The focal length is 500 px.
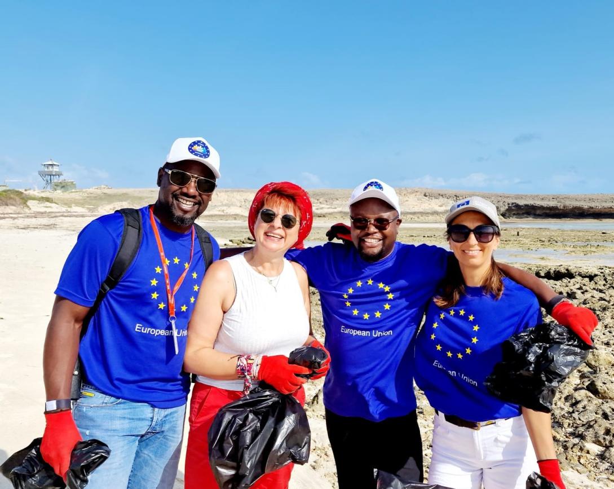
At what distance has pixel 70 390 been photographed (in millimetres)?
2379

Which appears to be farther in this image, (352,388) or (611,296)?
(611,296)

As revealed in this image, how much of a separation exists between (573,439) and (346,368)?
3.28m

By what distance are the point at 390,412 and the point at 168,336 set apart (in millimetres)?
1338

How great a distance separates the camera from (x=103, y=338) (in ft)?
8.12

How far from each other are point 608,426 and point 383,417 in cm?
345

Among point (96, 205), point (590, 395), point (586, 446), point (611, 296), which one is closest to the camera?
point (586, 446)

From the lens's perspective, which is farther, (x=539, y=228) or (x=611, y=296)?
(x=539, y=228)

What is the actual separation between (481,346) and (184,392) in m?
1.64

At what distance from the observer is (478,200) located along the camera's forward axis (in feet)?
9.41

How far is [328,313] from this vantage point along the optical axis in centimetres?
304

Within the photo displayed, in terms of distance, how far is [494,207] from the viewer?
284 cm

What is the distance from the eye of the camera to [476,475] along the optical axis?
2715 mm

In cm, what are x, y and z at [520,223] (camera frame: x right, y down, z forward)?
(1785, -179, 4138)

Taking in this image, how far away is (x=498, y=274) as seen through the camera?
9.18ft

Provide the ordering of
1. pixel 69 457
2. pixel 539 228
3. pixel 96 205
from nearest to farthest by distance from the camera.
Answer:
pixel 69 457 → pixel 539 228 → pixel 96 205

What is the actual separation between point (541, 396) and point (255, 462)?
4.70 feet

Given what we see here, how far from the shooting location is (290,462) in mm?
2562

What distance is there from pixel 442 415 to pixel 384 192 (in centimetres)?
133

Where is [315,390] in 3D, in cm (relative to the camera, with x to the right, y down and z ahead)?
(10, 178, 605)

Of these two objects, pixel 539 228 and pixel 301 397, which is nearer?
pixel 301 397

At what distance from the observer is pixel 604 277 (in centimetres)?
1169

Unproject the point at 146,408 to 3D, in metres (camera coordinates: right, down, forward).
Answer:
(-0.82, 0.84, 2.55)
